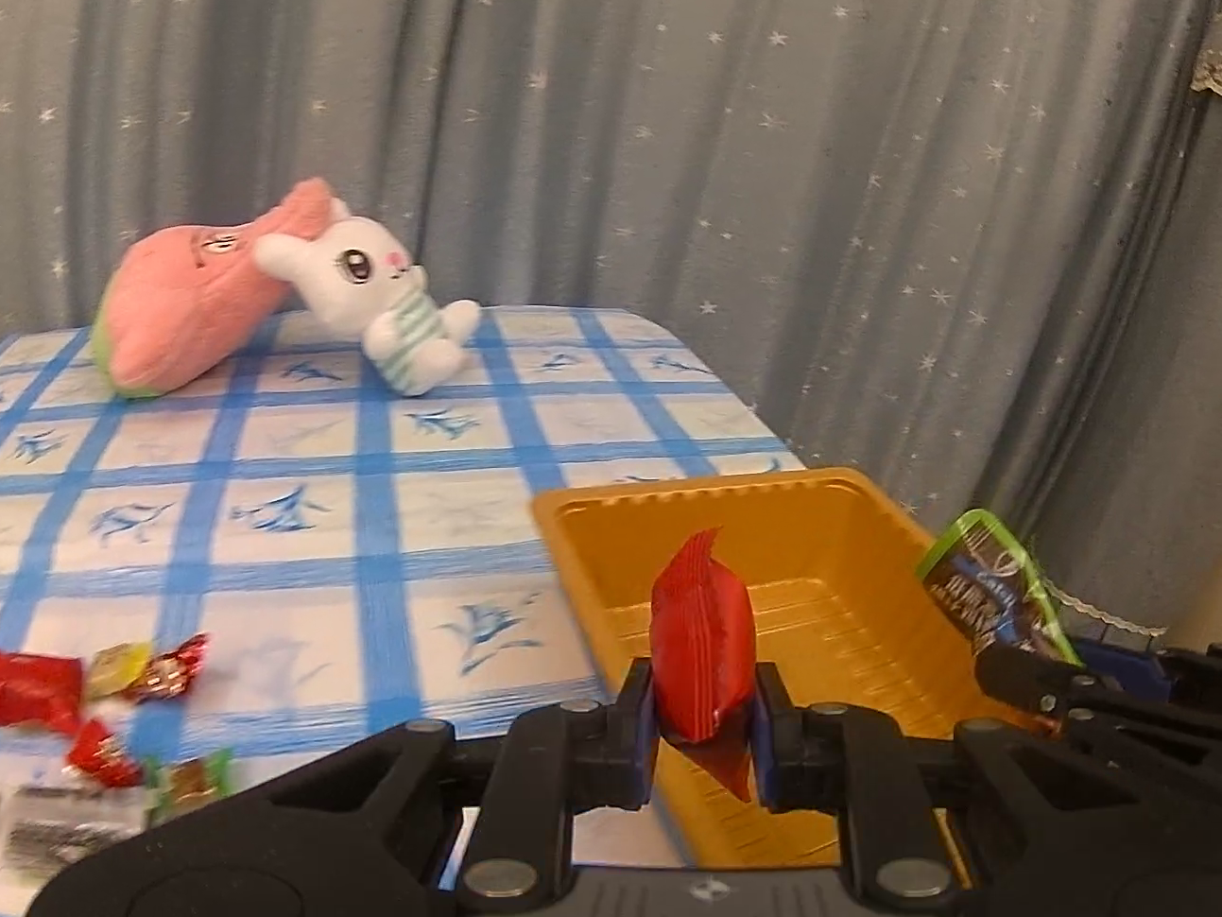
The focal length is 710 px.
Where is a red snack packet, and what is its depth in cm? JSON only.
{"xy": [703, 613], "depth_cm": 13.3}
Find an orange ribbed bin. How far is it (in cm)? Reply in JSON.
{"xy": [823, 548], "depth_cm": 42.9}
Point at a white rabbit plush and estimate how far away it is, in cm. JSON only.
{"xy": [361, 284], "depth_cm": 44.7}
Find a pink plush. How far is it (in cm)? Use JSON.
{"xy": [188, 292], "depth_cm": 40.1}
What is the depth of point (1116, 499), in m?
1.075
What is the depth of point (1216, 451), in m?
0.968
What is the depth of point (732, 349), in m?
0.934
